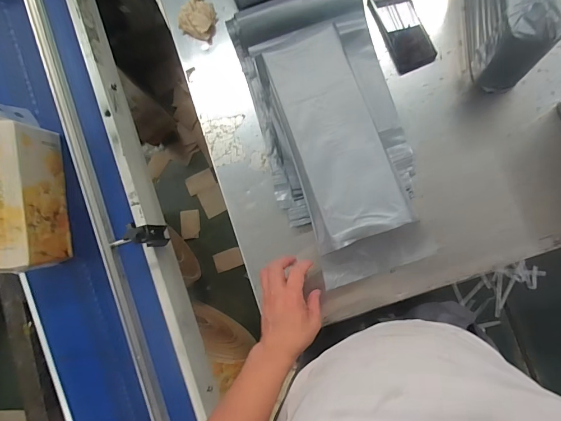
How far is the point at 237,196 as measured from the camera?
26.62 inches

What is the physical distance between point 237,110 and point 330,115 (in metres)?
0.220

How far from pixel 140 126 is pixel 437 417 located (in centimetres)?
134.9

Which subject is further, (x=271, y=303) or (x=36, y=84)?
(x=36, y=84)

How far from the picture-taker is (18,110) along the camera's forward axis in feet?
2.874

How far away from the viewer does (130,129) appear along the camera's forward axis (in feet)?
3.062

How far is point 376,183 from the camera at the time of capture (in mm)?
520

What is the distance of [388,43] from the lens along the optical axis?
2.185 feet

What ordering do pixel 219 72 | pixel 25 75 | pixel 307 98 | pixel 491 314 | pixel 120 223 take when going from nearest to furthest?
1. pixel 307 98
2. pixel 219 72
3. pixel 120 223
4. pixel 25 75
5. pixel 491 314

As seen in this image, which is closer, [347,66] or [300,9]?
[347,66]

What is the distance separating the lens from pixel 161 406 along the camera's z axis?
753 mm

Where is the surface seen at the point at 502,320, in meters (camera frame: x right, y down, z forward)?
(0.908, 0.447, 1.294)

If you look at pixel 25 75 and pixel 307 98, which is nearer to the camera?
pixel 307 98

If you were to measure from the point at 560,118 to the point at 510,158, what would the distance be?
12.2 cm

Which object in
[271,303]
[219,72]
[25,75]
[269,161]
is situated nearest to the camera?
[271,303]

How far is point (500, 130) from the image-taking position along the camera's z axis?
0.613 metres

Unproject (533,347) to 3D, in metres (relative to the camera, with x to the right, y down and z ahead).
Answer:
(1.023, 0.552, 1.269)

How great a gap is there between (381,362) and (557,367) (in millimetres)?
1409

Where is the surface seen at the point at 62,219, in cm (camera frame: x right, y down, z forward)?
(-51.8, 2.4, 85.8)

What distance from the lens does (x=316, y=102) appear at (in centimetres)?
56.4

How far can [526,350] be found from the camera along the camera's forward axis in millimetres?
1270

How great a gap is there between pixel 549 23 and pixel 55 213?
1.012 metres

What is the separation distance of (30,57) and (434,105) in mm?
980
